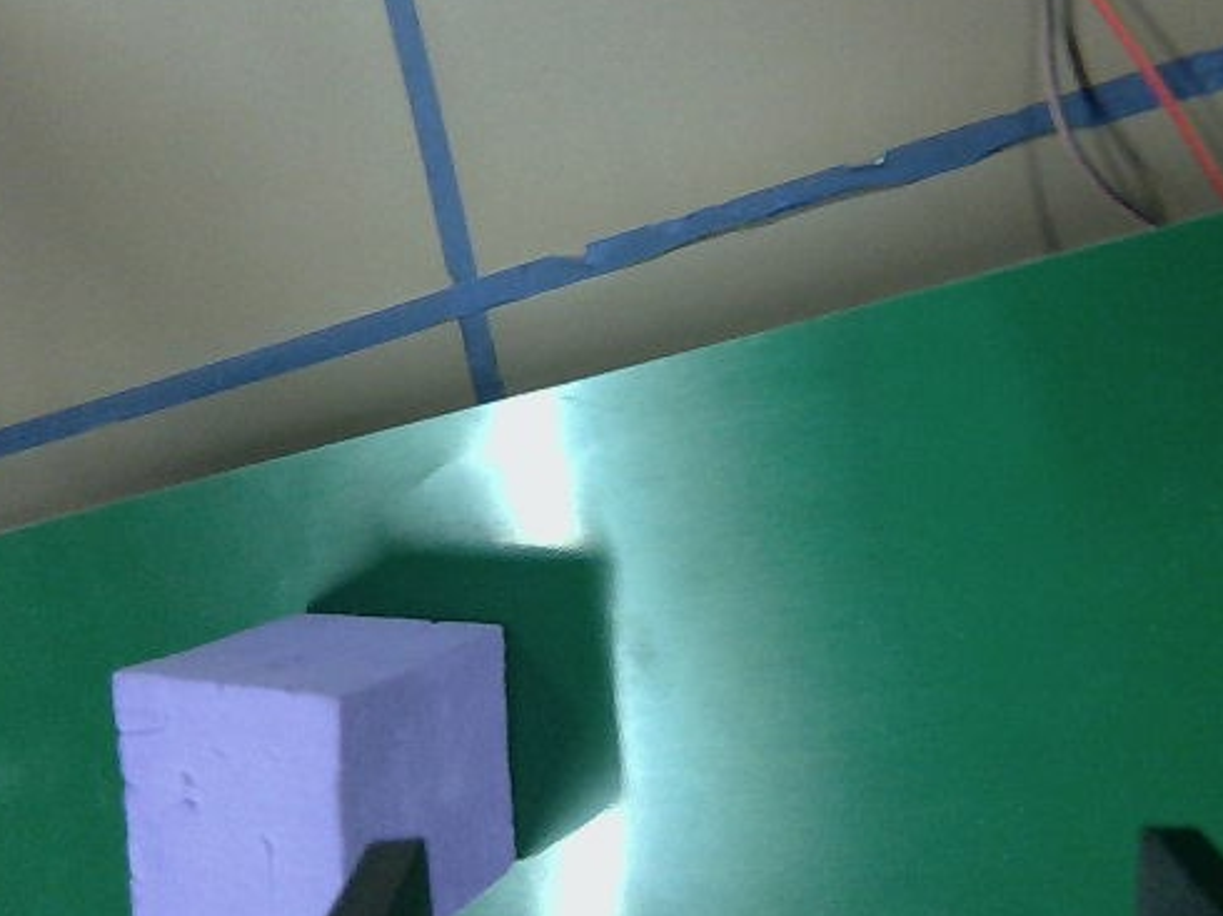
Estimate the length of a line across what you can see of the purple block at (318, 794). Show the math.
Real size ≈ 7.9 cm
Opposite edges: (129, 812), (506, 778)
Apparent size = √((506 - 129)² + (812 - 778)²) = 379 px
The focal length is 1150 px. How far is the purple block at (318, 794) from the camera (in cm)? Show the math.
Distance = focal length · real size / apparent size = 1150 · 7.9 / 379 = 24.0 cm
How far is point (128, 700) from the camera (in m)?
0.241
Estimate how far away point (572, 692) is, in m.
0.265
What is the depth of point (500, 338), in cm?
34.4
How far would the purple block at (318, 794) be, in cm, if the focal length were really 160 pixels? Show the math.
Distance = focal length · real size / apparent size = 160 · 7.9 / 379 = 3.3 cm
